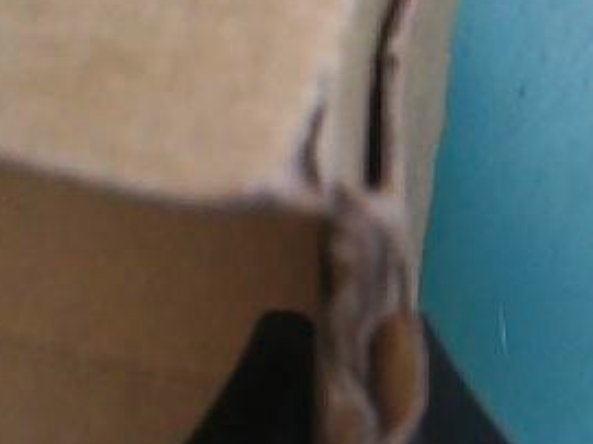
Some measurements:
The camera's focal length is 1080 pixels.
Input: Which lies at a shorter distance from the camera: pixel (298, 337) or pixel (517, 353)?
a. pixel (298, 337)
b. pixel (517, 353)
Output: a
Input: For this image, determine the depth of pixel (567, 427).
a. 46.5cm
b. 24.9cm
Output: b
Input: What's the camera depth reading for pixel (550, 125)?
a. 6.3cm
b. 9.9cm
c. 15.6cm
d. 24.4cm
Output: d
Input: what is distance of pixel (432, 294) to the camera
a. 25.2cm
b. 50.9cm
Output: a
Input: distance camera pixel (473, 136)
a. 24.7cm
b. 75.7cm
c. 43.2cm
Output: a
